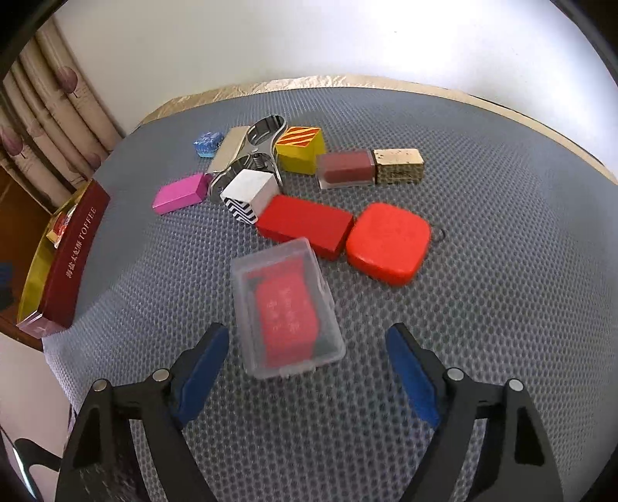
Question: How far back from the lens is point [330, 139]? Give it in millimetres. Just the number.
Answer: 247

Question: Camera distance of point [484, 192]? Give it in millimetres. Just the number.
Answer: 178

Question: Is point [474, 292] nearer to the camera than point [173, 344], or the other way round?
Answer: point [474, 292]

